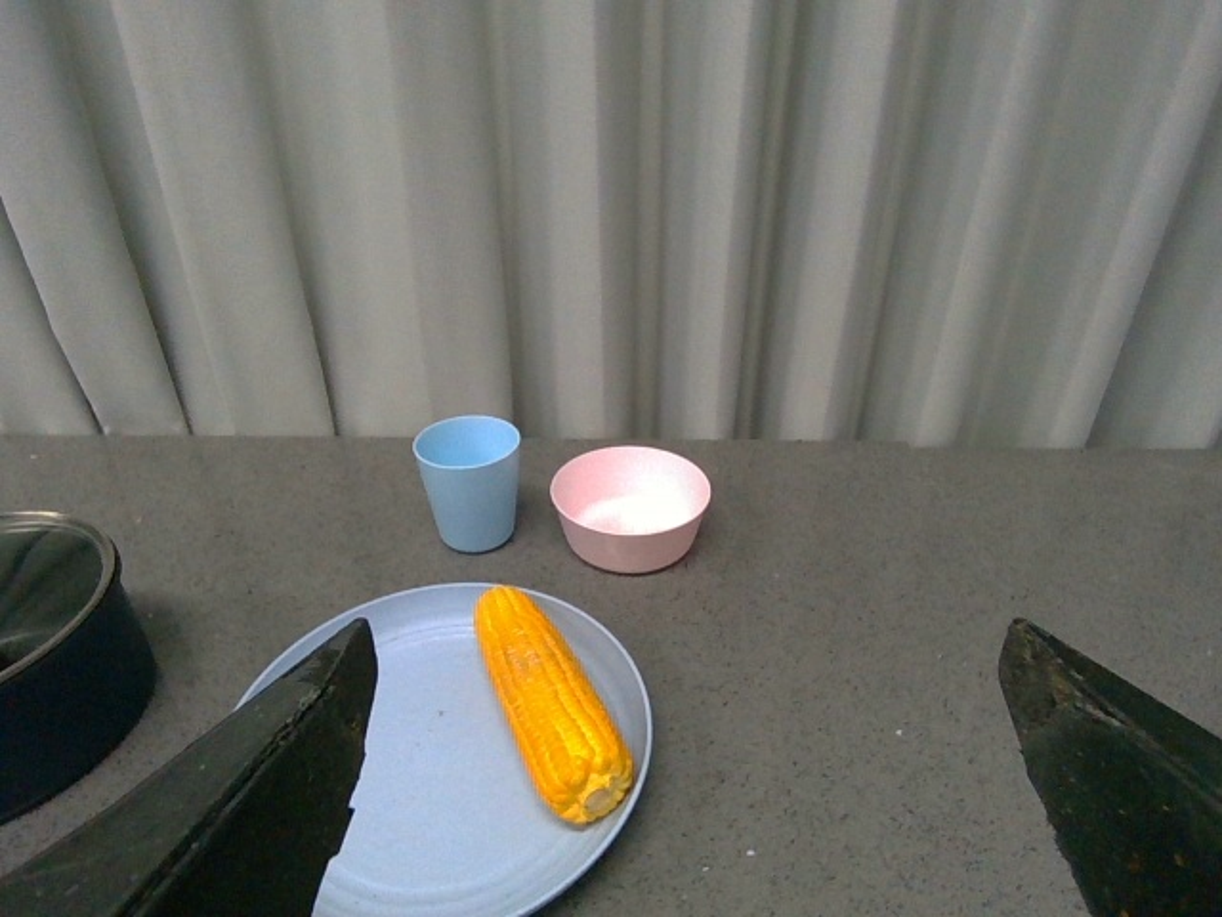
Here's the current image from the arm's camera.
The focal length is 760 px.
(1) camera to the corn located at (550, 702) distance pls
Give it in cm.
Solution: 38.5 cm
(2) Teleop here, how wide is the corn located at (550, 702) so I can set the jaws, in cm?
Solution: 4.7 cm
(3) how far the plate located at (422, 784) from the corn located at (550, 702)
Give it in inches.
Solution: 3.3 in
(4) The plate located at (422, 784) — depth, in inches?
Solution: 15.6 in
